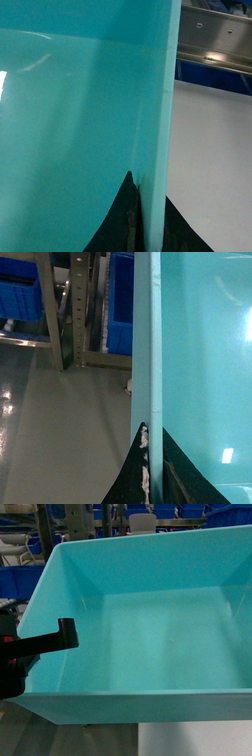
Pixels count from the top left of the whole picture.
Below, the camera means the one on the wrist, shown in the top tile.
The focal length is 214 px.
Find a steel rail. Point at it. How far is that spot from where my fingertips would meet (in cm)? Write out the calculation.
Where the fingertips would meet: pixel (137, 177), depth: about 10.1 cm
Steel rail: pixel (231, 42), depth: about 41.3 cm
Forward = object depth - fingertip depth = 41.3 - 10.1 = 31.2 cm
Right of the fingertips: about 21.2 cm
Down from the fingertips: about -19.3 cm
Distance = sqrt(forward^2 + right^2 + down^2) = sqrt(31.2^2 + 21.2^2 + (-19.3)^2) = 42.4 cm
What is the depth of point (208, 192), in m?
0.370
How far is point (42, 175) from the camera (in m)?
0.164
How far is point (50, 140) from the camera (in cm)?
17.2
